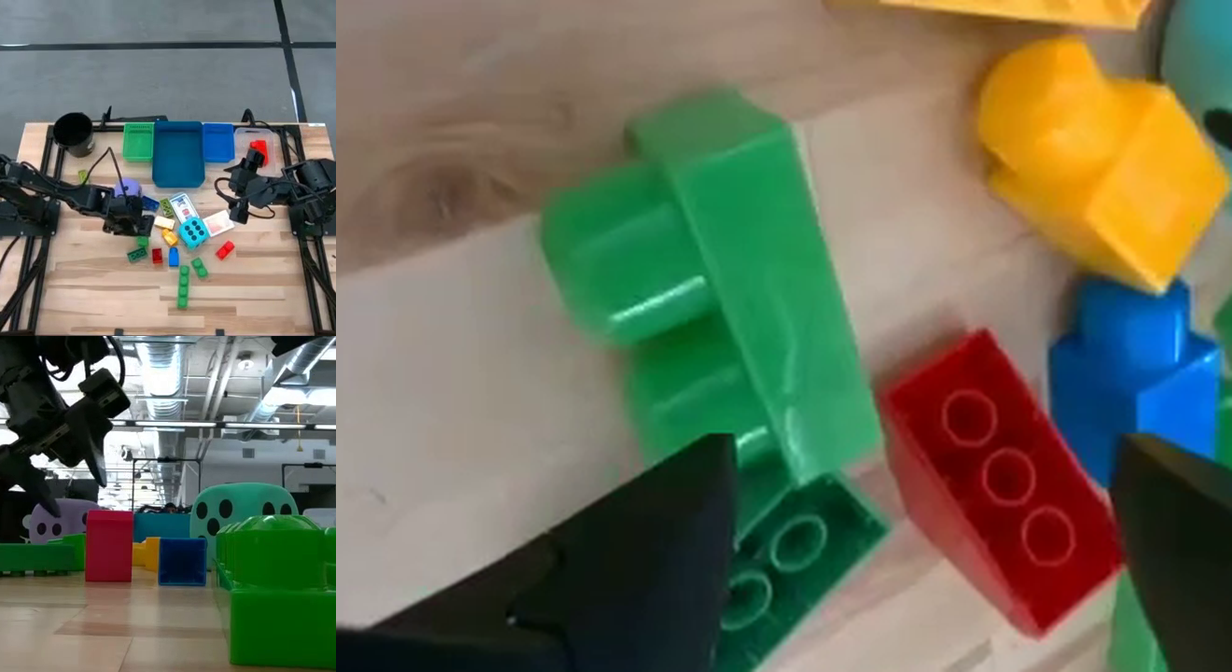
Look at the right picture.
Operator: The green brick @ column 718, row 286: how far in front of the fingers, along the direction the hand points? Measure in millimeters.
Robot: Roughly 19 mm.
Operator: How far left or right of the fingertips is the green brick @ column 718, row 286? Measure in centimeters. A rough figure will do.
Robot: 3 cm to the left, roughly.
